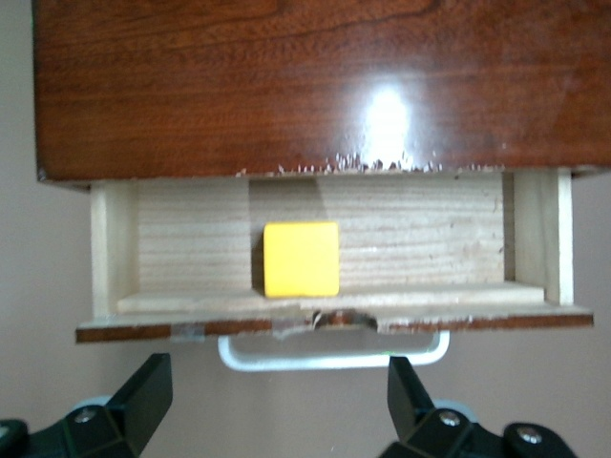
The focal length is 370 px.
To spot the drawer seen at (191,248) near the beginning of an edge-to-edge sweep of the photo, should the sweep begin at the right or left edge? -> left
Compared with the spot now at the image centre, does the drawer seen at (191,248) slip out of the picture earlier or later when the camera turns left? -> later
